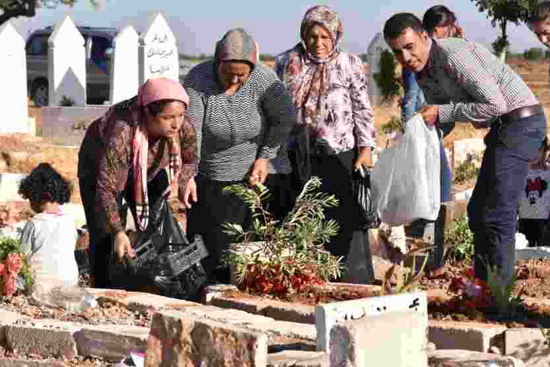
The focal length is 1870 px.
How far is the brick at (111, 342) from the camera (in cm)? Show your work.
Endpoints: (74, 339), (146, 343)
Physical size: about 28.1 cm
Size in pixels = sqrt((146 - 74)^2 + (343 - 339)^2) = 72 px
Depth = focal length * physical size / size in pixels = 1870 * 28.1 / 72 = 729.8 cm
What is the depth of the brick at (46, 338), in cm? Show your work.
Endpoints: (5, 336), (75, 339)
Physical size: about 28.9 cm
Size in pixels = sqrt((75 - 5)^2 + (339 - 336)^2) = 70 px
Depth = focal length * physical size / size in pixels = 1870 * 28.9 / 70 = 772.0 cm
